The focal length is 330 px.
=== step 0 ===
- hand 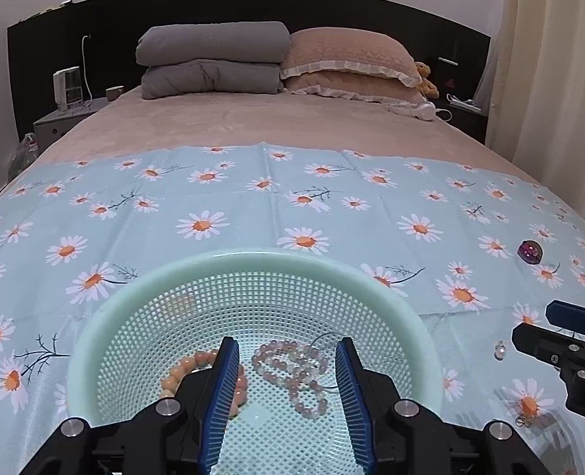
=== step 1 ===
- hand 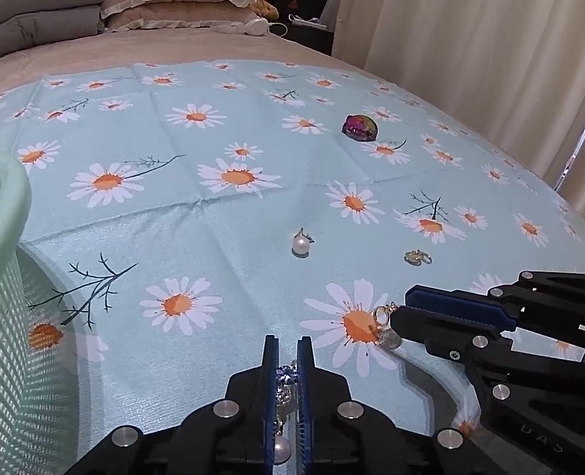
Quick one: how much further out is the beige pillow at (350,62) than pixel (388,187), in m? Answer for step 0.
About 0.734 m.
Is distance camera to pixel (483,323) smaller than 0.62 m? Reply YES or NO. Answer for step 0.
YES.
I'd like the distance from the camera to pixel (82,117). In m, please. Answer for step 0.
About 1.199 m.
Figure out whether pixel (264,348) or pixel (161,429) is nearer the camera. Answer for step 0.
Pixel (161,429).
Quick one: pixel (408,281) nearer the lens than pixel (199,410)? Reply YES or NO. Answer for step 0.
NO.
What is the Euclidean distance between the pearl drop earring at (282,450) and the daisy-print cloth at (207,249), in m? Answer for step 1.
About 0.121 m.
